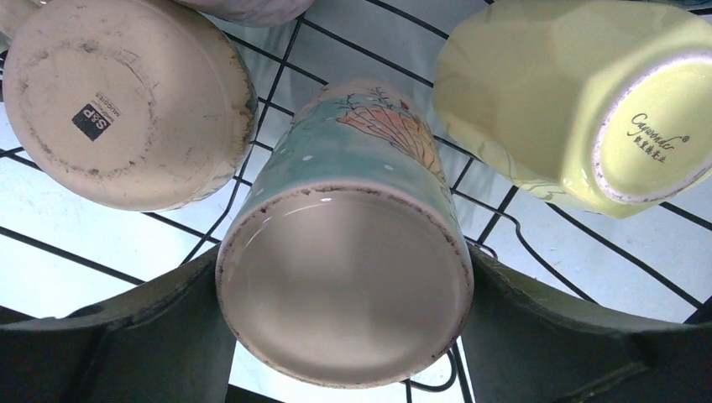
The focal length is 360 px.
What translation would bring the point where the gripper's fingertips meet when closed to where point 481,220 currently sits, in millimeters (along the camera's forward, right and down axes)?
(120, 94, -5)

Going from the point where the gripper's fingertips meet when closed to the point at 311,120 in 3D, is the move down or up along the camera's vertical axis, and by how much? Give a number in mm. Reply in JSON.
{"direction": "up", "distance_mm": 51}

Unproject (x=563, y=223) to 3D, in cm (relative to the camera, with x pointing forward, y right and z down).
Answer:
(27.3, 15.7, 1.6)

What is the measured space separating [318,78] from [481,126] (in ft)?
0.381

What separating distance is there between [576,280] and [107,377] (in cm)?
32.0

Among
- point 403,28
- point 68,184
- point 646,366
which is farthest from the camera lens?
point 403,28

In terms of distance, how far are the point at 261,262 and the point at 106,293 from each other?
28.2 centimetres

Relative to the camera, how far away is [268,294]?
0.343ft

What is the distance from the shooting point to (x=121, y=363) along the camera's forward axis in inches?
2.46

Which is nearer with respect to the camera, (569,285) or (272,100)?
(272,100)

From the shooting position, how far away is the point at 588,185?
117mm

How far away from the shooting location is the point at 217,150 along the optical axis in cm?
15.8

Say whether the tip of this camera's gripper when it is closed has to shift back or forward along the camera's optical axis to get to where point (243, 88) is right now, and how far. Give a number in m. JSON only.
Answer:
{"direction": "forward", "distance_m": 0.020}

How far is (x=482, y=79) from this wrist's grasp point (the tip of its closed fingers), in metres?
0.090

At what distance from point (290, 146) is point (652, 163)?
0.120m

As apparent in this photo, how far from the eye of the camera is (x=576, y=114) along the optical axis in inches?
4.27

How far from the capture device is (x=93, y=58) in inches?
5.14

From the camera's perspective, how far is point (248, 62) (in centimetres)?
22.2

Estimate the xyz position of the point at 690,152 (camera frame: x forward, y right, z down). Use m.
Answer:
(0.115, 0.107, -0.016)

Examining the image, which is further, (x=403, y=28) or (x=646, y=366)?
(x=403, y=28)

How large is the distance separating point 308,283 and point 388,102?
0.317 ft

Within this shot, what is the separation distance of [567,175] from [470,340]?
6.3cm

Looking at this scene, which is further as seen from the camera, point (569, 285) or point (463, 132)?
point (569, 285)

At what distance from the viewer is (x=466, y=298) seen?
4.13 inches

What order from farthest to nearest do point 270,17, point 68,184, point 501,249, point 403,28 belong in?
point 501,249, point 403,28, point 270,17, point 68,184

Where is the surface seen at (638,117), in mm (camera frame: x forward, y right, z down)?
(108, 85, -26)

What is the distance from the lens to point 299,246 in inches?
3.90
